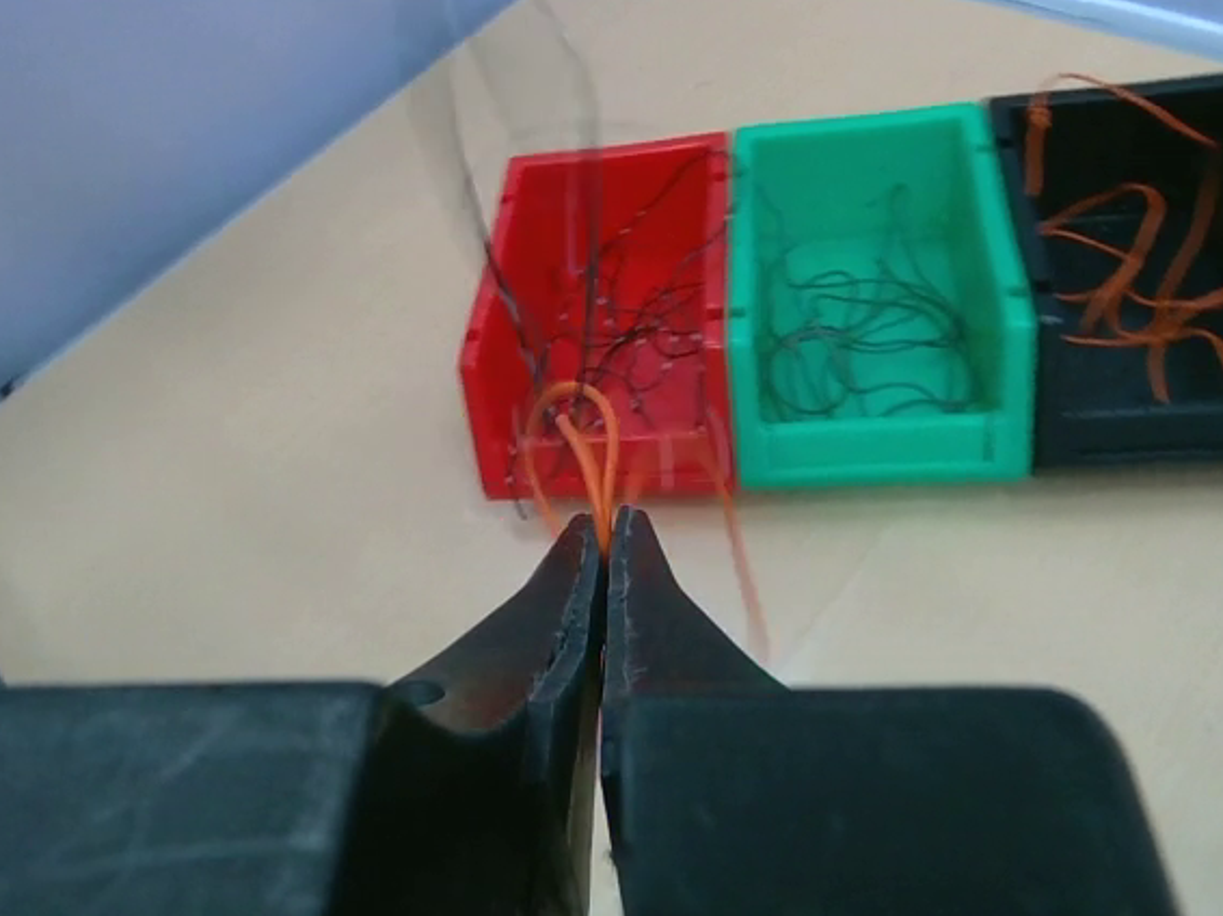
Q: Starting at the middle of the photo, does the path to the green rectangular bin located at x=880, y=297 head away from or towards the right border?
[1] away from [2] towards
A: 2
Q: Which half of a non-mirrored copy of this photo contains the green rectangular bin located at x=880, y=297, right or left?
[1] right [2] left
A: 1
